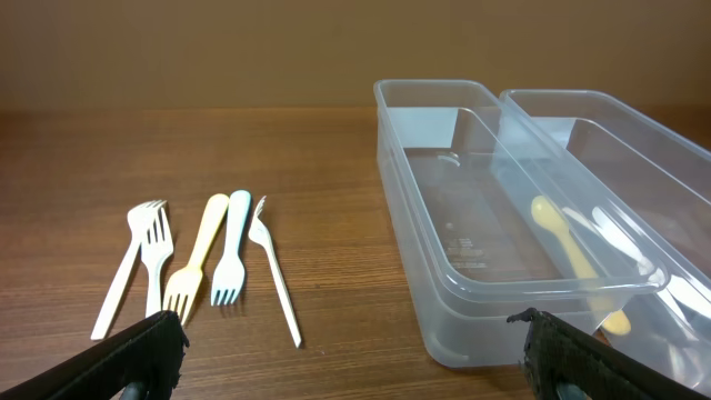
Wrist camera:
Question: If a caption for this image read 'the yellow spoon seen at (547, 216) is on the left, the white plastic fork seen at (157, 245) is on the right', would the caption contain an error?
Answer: Yes.

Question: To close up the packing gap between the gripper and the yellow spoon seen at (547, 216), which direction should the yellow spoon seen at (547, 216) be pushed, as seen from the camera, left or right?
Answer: Left.

